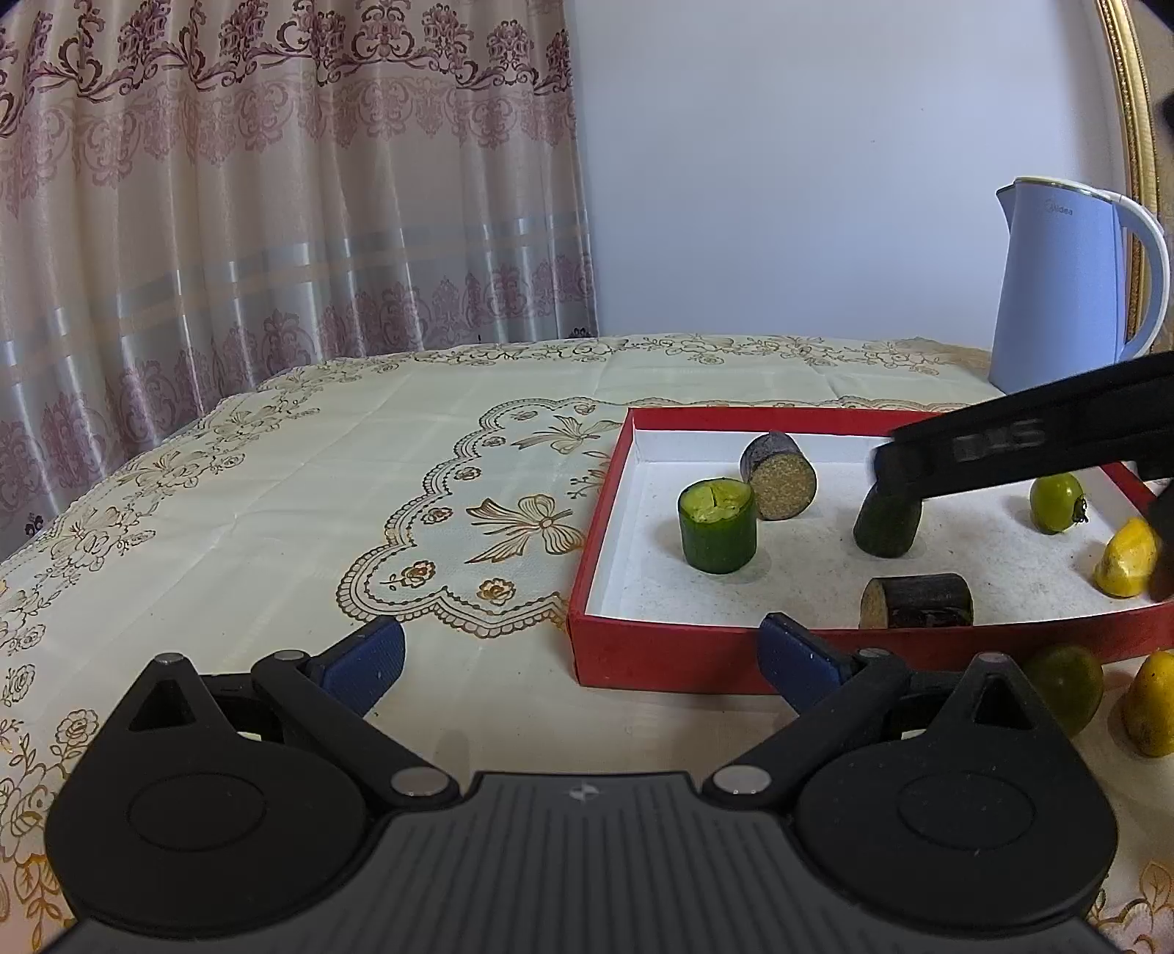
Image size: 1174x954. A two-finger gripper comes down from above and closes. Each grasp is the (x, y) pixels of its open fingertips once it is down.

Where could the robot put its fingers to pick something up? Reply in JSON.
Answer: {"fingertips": [[654, 544], [779, 550]]}

